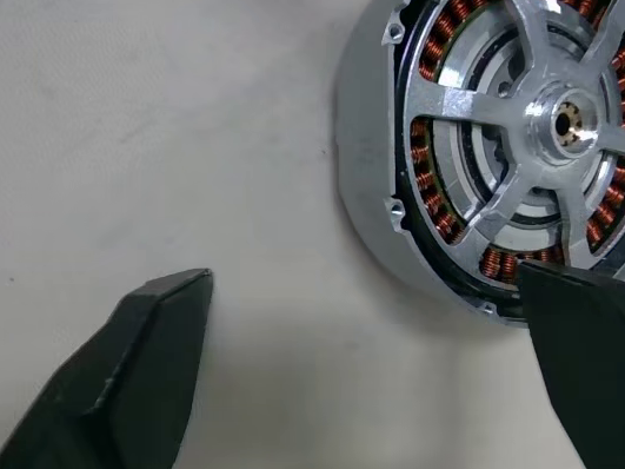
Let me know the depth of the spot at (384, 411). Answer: 12.7 cm
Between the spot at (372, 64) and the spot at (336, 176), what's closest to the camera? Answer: The spot at (372, 64)
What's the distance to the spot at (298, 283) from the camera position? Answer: 11.5 cm
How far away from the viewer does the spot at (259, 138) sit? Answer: 11.0 cm
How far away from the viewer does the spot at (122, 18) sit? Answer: 9.9 cm
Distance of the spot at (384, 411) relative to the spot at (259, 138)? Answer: 8.0 cm
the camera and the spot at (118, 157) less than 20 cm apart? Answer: Yes
